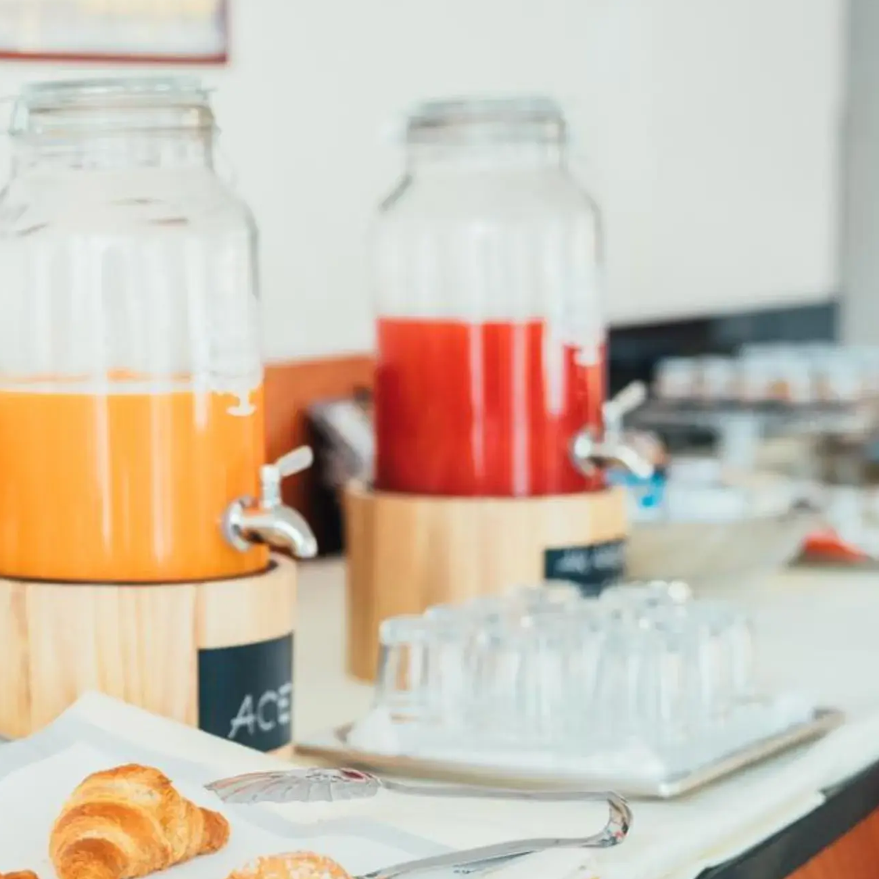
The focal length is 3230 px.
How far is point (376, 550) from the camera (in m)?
2.127
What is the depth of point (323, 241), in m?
2.701
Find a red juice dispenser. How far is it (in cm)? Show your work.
Location: (483, 374)
Edge pixels: (470, 597), (503, 99)
Size in the image = sqrt((503 - 470)^2 + (597 - 99)^2) = 499 px
True size ≈ 32.9 cm
Distance from the camera = focal length * true size / size in the image = 3230 * 32.9 / 499 = 213.0 cm
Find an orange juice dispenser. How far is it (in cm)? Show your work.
Location: (124, 431)
Edge pixels: (105, 84), (142, 704)
Size in the image = sqrt((142 - 105)^2 + (704 - 84)^2) = 621 px
True size ≈ 34.9 cm
Distance from the camera = focal length * true size / size in the image = 3230 * 34.9 / 621 = 181.5 cm
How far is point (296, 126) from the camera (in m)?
2.647
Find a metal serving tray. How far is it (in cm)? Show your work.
Location: (582, 777)
Edge pixels: (298, 753), (846, 717)
Size in the image = sqrt((846 - 298)^2 + (753 - 717)^2) = 549 px
True size ≈ 30.8 cm
Distance from the camera = focal length * true size / size in the image = 3230 * 30.8 / 549 = 181.2 cm
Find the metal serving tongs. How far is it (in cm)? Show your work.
Location: (373, 784)
Edge pixels: (207, 788), (621, 836)
Size in the image = sqrt((621 - 207)^2 + (836 - 788)^2) = 417 px
True size ≈ 21.3 cm
Distance from the camera = focal length * true size / size in the image = 3230 * 21.3 / 417 = 165.0 cm
